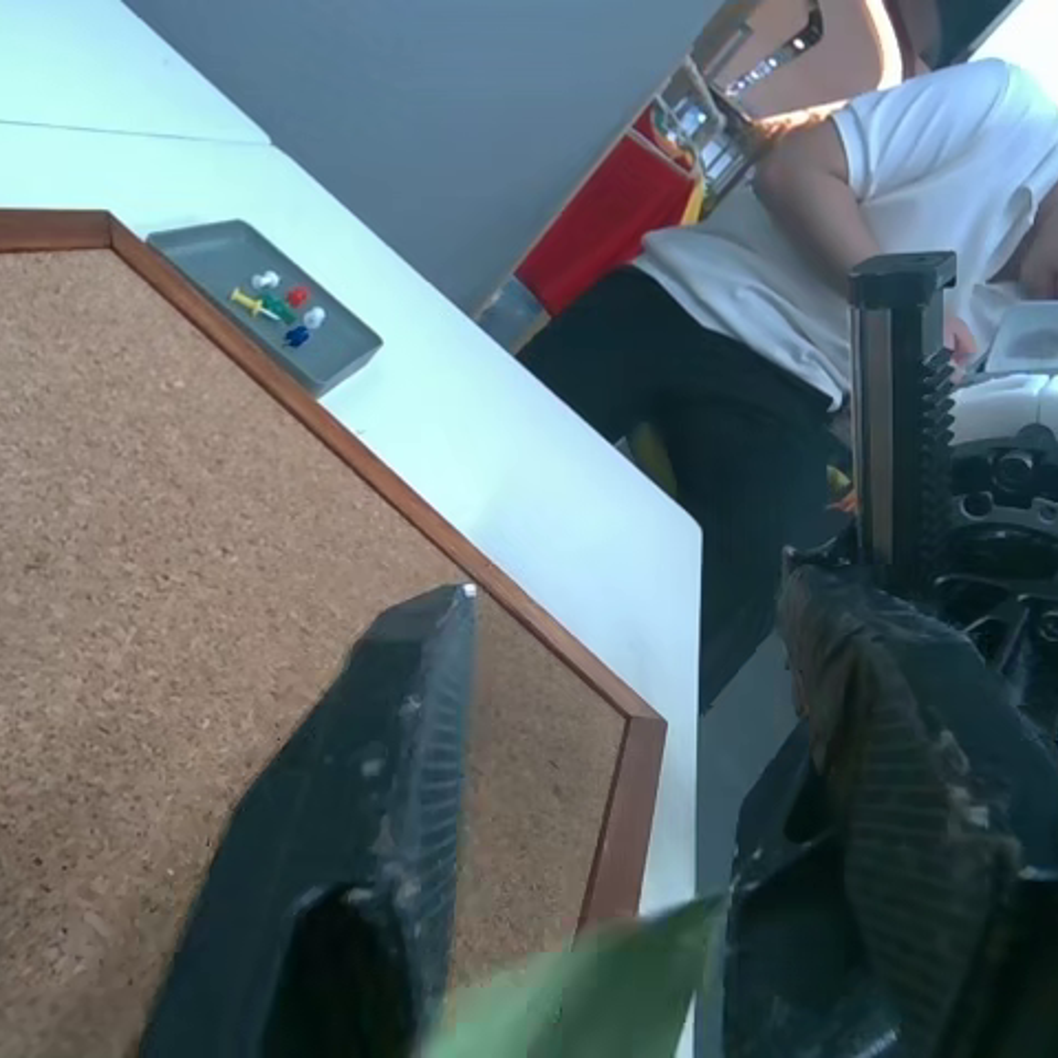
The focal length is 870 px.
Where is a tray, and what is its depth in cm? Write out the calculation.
Pixel: (221, 254)
Edges: (195, 227), (352, 372)
Apparent span = √((352 − 195)² + (372 − 227)²) = 214 px
True span ≈ 9.5 cm
Distance = focal length × true span / apparent span = 870 × 9.5 / 214 = 38.6 cm
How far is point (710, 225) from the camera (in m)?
1.008
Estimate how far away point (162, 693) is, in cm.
19.8
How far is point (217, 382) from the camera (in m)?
0.308
